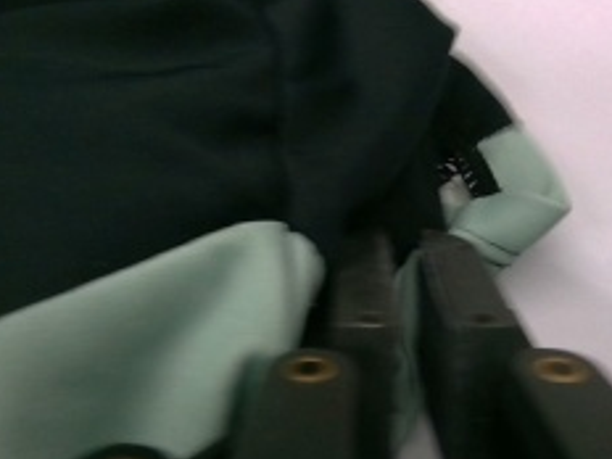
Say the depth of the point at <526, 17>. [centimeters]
Roughly 14.5 centimeters from the viewpoint.

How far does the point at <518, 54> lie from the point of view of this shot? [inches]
5.5 inches or so.

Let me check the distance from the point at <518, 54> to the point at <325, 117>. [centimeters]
Approximately 5.7 centimeters.

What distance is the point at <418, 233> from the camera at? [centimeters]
The depth is 10.5 centimeters.

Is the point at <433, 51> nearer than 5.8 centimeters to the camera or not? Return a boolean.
False

